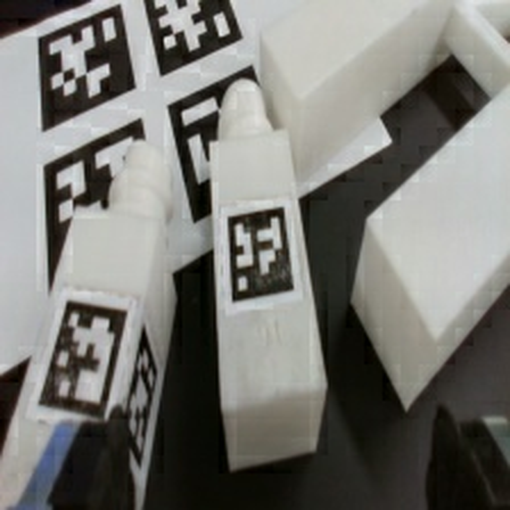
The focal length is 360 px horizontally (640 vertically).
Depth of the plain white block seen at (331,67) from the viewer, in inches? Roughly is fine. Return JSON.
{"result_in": 6}
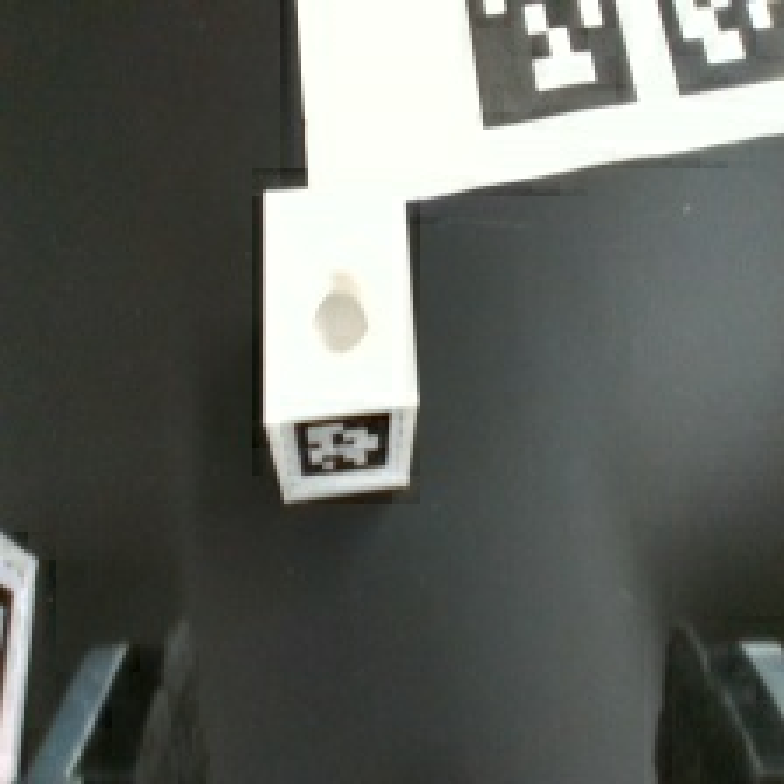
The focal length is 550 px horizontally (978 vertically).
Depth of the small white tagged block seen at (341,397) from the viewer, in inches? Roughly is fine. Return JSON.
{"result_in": 4}
